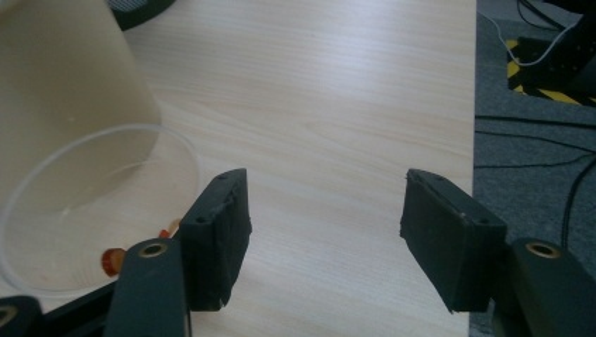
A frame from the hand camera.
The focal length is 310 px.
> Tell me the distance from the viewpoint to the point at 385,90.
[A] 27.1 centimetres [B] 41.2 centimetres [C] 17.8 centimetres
[A]
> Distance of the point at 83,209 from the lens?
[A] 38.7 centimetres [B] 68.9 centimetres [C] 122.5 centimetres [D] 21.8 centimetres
[D]
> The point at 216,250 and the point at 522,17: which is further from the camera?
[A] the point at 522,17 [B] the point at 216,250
[A]
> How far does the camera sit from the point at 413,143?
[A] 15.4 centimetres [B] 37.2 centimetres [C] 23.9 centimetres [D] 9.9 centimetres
[C]
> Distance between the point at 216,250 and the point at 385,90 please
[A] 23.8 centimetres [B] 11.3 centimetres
[A]
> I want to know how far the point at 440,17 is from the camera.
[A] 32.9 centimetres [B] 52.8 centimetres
[A]
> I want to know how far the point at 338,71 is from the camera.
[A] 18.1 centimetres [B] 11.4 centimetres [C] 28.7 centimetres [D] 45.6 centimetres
[C]
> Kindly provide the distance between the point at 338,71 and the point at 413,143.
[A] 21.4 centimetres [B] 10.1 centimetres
[B]
